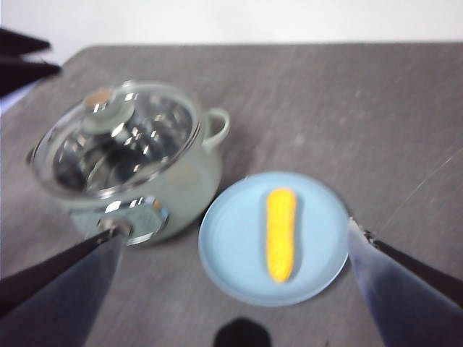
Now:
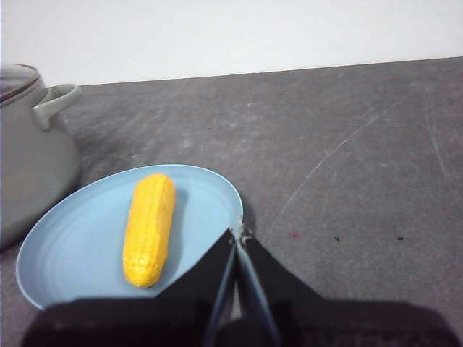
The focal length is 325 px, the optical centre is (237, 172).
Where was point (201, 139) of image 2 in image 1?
[312, 137]
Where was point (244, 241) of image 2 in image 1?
on the gripper
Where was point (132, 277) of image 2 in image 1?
[275, 277]
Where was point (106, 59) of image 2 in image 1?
[221, 23]
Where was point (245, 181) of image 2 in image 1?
[351, 194]
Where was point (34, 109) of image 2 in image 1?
[203, 143]
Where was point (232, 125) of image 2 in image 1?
[341, 121]
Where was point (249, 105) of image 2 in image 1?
[358, 94]
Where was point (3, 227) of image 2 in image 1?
[186, 222]
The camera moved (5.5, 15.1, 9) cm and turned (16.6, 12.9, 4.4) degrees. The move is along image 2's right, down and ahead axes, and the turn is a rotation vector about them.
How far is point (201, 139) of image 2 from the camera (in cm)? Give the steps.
Match in image 1: (312, 137)
Lens distortion: small
With the camera's turn undone = (312, 137) rotated by (-16.6, -12.9, -4.4) degrees = (238, 229)
Disparity in y = 229 - 139 = 90 px
Pixels from centre = 229 - 172 = 57 px
Depth = (focal length * move down - pixels from centre * move ahead) / disparity = (325 * 15.1 - 57 * 9) / 90 = (4907.5 - 513) / 90 = 4394.5 / 90 = 48.8 cm
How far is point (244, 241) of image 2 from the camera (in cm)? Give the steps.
Match in image 1: it moves with the camera, so can't triangulate
Depth by eye: about 11.3 cm
